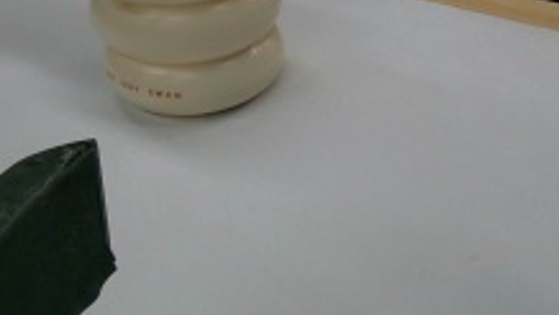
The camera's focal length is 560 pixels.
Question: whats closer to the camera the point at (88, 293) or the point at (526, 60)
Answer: point at (88, 293)

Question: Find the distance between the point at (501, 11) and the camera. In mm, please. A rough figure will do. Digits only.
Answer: 429

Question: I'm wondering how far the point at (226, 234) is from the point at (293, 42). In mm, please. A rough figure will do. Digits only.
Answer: 173

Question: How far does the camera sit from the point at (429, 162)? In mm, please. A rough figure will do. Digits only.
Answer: 269

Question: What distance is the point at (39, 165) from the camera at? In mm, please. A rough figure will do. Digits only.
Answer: 79

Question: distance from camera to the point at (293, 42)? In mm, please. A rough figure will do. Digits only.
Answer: 371

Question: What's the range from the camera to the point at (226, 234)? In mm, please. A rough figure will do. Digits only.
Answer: 241

